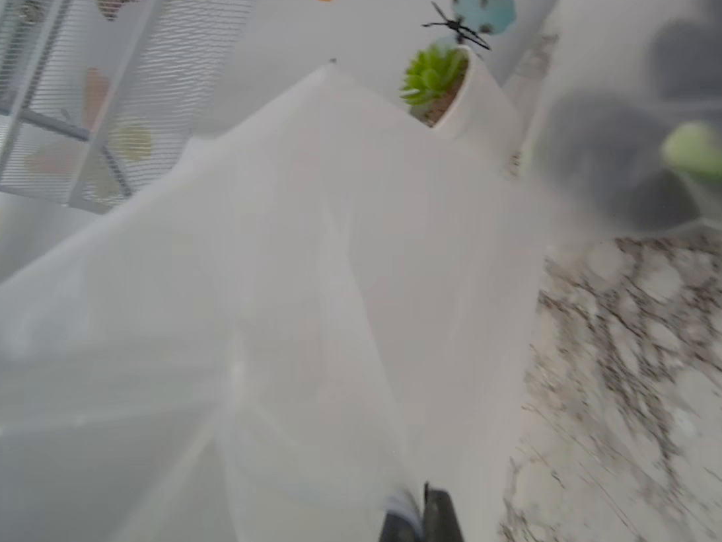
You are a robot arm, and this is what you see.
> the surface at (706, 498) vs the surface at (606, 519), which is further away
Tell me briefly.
The surface at (606, 519) is deeper.
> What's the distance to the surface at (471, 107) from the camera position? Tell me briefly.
The depth is 14.2 in.
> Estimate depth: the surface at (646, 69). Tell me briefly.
Roughly 10.3 in.
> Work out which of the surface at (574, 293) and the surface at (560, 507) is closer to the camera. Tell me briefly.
That would be the surface at (560, 507).
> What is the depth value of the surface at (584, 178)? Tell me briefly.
Estimated at 11.0 in.
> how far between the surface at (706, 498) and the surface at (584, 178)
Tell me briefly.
~7.1 in
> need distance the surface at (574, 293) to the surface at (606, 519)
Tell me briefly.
Around 5.2 in, point to point.
